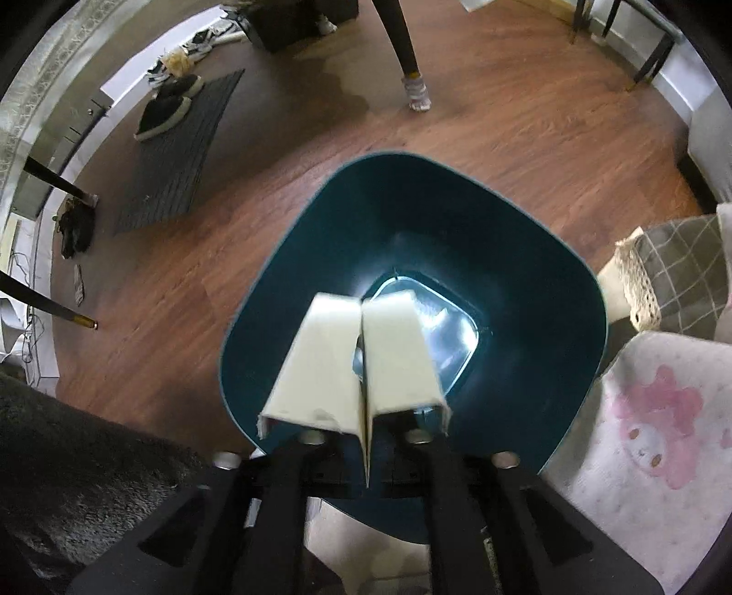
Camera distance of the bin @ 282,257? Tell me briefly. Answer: 178 mm from the camera.
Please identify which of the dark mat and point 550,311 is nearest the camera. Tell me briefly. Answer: Looks like point 550,311.
